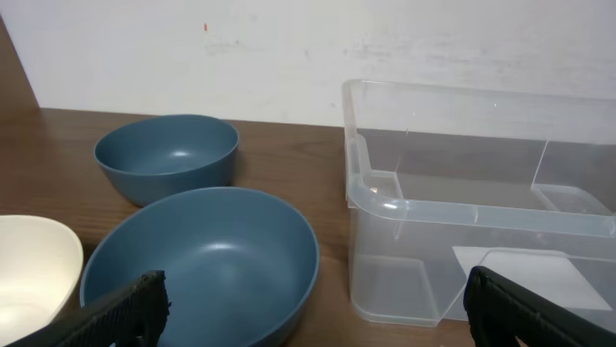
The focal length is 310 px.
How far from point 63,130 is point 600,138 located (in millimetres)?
833

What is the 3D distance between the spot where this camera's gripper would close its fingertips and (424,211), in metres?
0.115

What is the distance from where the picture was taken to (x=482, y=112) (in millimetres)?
411

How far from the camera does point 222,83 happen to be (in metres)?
0.576

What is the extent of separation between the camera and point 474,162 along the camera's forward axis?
45.0cm

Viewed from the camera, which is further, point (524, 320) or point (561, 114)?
point (561, 114)

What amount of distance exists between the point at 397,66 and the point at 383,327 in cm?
43.7

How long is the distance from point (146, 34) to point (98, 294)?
48.0 cm

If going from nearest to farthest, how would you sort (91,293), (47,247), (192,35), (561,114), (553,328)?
(553,328) < (91,293) < (47,247) < (561,114) < (192,35)

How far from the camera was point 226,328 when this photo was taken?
254mm

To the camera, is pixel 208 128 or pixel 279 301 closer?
pixel 279 301

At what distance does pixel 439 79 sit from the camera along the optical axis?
558mm

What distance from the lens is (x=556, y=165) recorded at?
1.448 feet

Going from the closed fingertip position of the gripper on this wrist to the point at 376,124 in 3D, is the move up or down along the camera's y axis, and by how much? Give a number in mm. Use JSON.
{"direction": "up", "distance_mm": 100}

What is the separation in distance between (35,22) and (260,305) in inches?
24.58

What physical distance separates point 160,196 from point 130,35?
1.189 feet

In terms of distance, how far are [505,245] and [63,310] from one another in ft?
0.935

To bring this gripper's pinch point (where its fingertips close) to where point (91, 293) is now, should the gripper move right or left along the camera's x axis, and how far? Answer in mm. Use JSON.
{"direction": "left", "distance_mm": 140}

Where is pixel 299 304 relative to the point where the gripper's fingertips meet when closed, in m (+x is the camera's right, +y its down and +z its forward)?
(-0.006, 0.050, 0.106)

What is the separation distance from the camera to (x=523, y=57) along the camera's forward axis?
20.94 inches

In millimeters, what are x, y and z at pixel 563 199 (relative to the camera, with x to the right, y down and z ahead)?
(350, 34, 427)

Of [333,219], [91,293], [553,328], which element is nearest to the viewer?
[553,328]

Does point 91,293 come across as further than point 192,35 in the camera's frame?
No

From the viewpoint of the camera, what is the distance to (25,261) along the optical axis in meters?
0.264

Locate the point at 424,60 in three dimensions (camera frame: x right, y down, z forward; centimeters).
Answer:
(19.9, -19.8, 54.1)

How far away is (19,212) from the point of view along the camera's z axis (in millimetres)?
358

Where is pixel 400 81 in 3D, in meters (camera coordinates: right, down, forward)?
(0.163, -0.167, 0.563)
